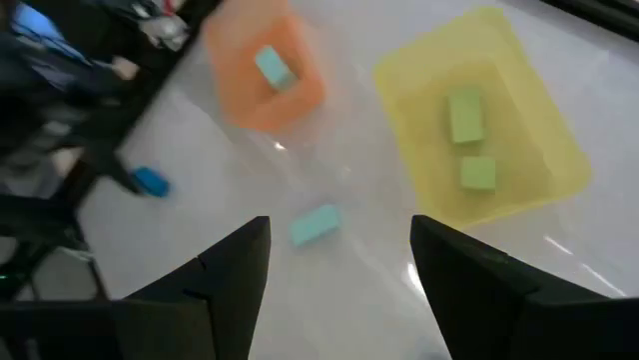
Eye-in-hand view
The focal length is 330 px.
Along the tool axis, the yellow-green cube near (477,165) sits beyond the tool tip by 0.20 m.
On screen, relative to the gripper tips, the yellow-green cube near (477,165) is higher.
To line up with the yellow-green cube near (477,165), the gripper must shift right.
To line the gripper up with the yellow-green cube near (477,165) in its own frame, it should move 0.14 m right and 0.04 m down.
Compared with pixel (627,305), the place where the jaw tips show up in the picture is higher.
